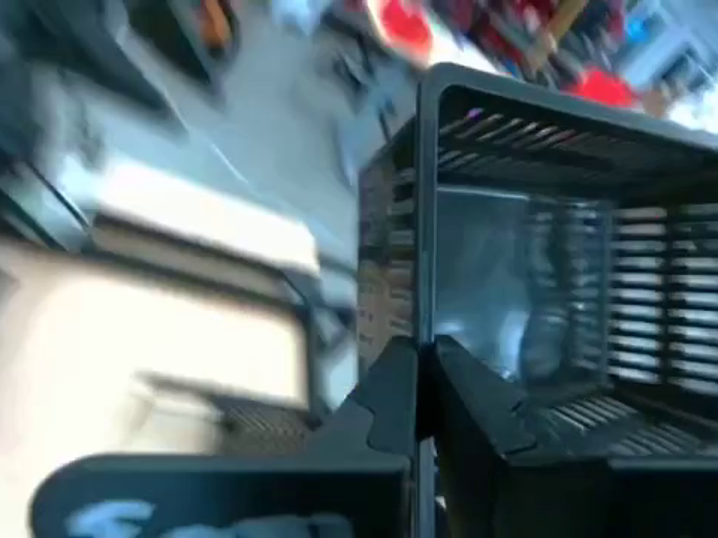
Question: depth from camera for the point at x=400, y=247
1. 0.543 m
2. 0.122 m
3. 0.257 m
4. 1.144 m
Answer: 2.

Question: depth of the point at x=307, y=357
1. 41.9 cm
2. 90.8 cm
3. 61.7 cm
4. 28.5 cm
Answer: 3.

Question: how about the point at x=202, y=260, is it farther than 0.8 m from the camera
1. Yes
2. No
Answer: 2.

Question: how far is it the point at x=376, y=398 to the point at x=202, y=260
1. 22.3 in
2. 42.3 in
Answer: 1.

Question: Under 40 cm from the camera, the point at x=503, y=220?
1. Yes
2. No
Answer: 1.

